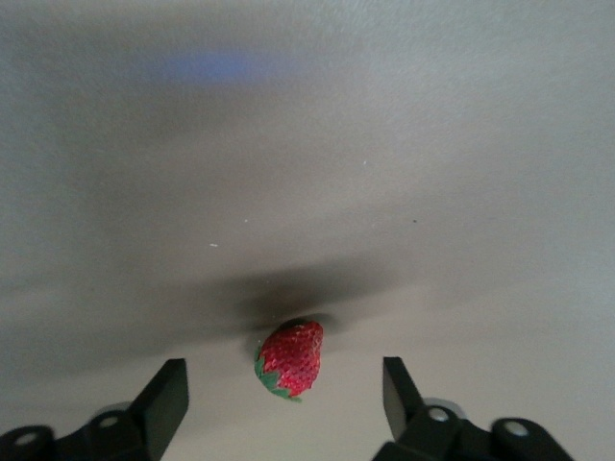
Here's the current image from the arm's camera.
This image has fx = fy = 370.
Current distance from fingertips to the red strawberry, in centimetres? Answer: 0.4
